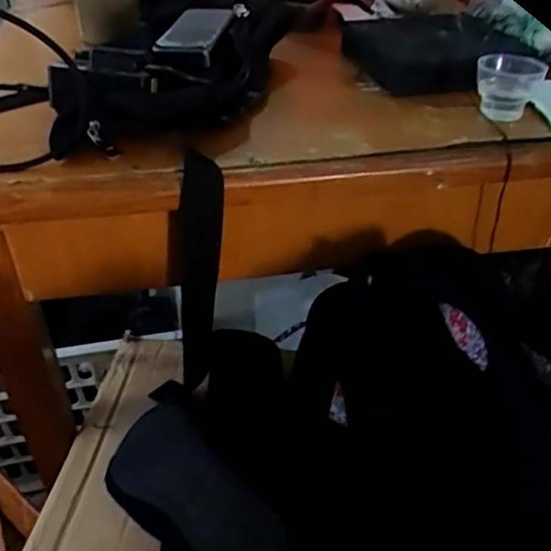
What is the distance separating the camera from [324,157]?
1.537 ft

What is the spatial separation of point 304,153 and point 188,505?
0.280 m

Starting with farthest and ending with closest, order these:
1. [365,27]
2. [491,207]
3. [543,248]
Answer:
[365,27]
[543,248]
[491,207]

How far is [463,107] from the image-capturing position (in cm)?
55.0

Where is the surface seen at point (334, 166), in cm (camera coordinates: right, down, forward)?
(4.6, -8.4, 46.5)

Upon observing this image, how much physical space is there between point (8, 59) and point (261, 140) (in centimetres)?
89.6

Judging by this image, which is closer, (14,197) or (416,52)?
(14,197)

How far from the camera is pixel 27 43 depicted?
3.544 feet

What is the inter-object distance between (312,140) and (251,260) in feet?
0.375

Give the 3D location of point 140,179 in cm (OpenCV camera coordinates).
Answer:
(-9.9, -7.0, 44.1)

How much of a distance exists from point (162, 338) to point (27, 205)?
1.074 ft

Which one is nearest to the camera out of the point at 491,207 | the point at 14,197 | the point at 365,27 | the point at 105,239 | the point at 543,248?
the point at 14,197

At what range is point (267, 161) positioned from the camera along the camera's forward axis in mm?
459

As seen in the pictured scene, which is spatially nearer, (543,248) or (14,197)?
(14,197)

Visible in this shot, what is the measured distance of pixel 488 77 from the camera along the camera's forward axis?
52.3cm

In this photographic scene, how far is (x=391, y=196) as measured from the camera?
488 millimetres

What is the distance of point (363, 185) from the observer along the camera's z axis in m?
0.480

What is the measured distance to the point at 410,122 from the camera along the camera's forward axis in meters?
0.510

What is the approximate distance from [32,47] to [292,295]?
637 mm

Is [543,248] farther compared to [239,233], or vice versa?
[543,248]

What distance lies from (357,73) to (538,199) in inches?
8.35

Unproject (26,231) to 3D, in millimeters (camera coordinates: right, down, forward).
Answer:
(-185, -33, 448)

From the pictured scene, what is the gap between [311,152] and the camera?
0.466 metres
